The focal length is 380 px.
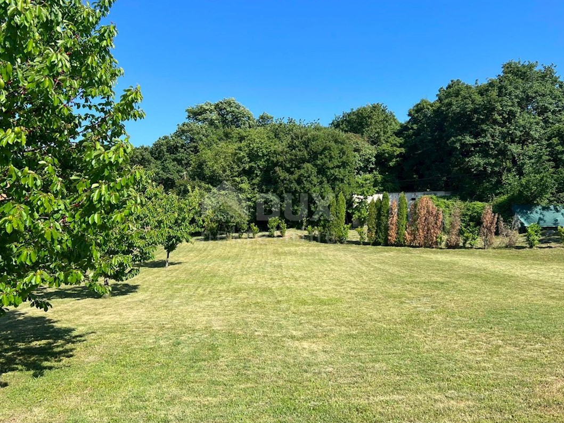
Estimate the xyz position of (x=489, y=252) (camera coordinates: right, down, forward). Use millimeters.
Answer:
(11930, 2375, 22584)

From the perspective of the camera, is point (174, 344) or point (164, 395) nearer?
point (164, 395)

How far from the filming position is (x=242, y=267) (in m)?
18.7

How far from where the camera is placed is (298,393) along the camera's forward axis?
16.5ft

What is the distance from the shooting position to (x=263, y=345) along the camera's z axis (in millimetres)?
7083

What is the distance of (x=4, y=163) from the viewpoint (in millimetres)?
3453

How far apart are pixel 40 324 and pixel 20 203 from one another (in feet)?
21.8

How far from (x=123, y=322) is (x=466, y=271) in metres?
13.4

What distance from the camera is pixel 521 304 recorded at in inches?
398

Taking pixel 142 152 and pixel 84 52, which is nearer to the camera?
pixel 84 52

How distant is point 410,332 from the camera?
308 inches

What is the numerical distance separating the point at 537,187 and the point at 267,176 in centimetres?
2163

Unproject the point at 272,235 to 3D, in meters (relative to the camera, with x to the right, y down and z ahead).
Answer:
(-0.84, 2.17, 34.49)

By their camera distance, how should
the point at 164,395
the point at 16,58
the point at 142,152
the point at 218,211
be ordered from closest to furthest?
the point at 16,58 → the point at 164,395 → the point at 218,211 → the point at 142,152

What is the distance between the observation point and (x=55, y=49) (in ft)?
14.9

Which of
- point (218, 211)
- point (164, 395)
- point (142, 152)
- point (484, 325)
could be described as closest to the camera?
point (164, 395)

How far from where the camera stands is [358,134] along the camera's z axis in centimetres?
5072

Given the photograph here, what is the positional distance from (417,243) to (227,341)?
21.5 metres

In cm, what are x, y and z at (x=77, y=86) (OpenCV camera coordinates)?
(-228, -140, 421)

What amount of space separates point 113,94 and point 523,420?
21.2 feet

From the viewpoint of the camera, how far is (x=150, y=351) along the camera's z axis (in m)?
6.71

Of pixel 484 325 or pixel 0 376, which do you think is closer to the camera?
pixel 0 376

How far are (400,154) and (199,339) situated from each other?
41723 mm
